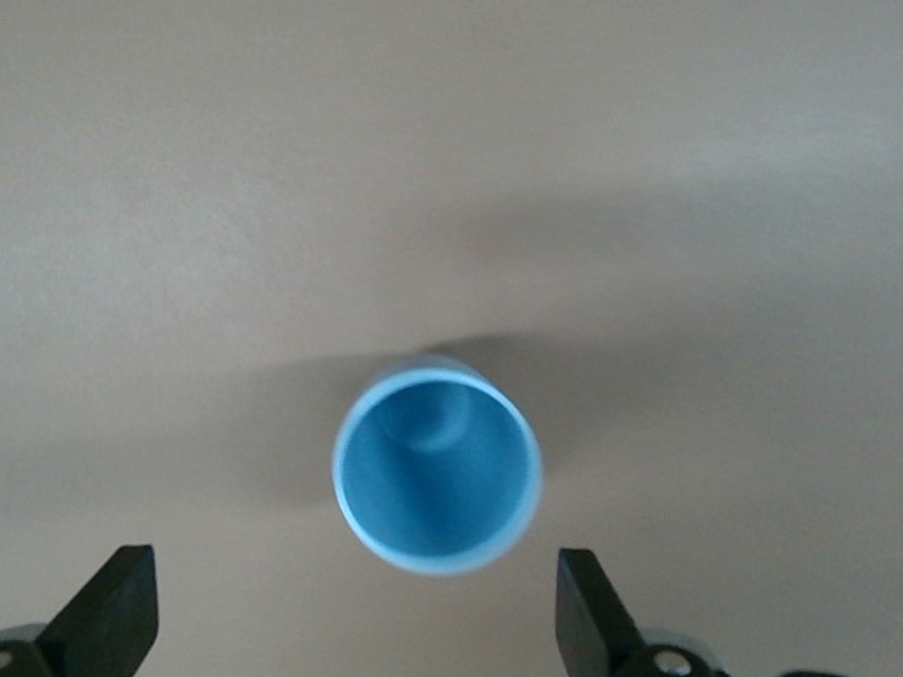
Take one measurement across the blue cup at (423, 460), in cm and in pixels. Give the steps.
Real span ≈ 8.2 cm
Edges: (355, 403), (517, 538)
Span in the image = sqrt((517 - 355)^2 + (538 - 403)^2) = 211 px
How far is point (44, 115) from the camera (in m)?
0.33
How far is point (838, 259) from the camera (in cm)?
34.7
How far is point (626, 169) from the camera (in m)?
0.34
